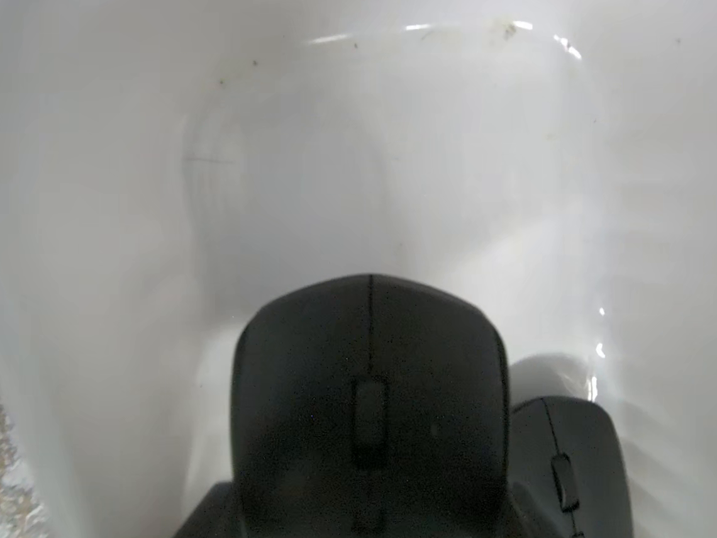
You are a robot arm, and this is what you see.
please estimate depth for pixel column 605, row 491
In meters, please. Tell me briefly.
0.136 meters.

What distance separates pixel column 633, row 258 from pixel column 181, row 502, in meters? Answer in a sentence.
I'd say 0.172 meters.

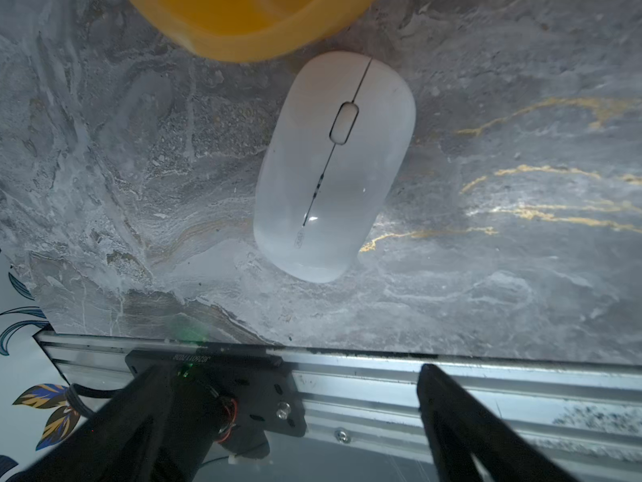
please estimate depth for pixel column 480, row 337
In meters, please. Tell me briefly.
0.163 meters.

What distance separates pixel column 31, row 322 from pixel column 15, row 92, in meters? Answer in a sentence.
I'd say 0.312 meters.

